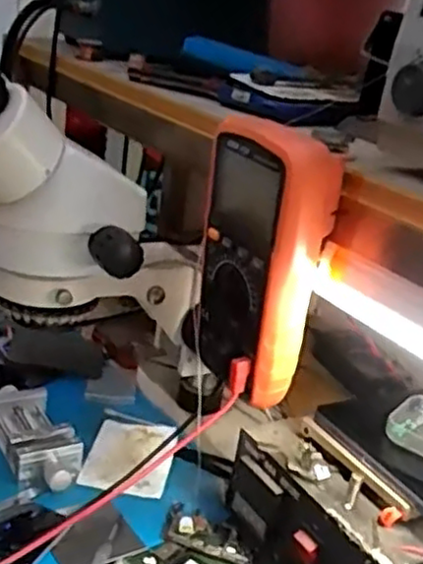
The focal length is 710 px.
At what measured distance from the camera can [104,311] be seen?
2.865 feet

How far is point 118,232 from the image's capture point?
51.4 cm

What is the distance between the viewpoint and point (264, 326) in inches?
18.00

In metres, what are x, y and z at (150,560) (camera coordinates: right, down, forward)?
(-0.045, 0.205, 0.509)

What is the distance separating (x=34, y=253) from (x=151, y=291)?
111 mm

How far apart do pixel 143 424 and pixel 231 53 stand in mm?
366

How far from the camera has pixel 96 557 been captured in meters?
0.498

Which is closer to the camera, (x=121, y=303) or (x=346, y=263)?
(x=346, y=263)

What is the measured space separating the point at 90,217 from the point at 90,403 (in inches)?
10.08

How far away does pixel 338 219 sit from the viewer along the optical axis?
1.471ft

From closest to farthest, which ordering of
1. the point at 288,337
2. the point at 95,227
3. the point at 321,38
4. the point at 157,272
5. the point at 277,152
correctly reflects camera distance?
the point at 277,152, the point at 288,337, the point at 95,227, the point at 157,272, the point at 321,38

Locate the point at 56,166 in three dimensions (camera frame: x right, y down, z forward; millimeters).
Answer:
(-104, -76, 480)

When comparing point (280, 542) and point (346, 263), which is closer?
point (346, 263)

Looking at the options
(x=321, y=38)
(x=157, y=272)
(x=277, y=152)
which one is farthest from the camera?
(x=321, y=38)

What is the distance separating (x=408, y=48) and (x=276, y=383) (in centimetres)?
21.6

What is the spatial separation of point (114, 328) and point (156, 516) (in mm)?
349

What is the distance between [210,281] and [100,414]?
247 mm

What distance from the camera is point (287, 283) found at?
1.481 ft

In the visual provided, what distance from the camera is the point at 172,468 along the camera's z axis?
2.038ft

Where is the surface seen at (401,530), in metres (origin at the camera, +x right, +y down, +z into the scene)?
(0.124, 0.162, 0.460)

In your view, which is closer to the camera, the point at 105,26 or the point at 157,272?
the point at 157,272

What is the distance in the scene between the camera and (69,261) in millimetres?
521

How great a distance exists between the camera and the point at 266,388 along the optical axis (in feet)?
1.559
